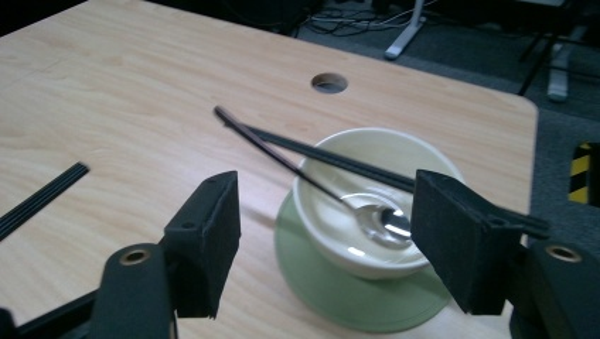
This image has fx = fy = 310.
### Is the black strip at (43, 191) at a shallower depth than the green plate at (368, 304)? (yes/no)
No

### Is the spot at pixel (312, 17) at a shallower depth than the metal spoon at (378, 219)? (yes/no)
No

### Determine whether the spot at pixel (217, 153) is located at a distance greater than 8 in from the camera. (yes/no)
Yes

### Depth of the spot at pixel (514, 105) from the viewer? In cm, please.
38.2 cm

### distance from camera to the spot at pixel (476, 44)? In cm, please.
168.8 cm

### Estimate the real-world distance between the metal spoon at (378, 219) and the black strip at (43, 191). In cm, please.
32.5 cm

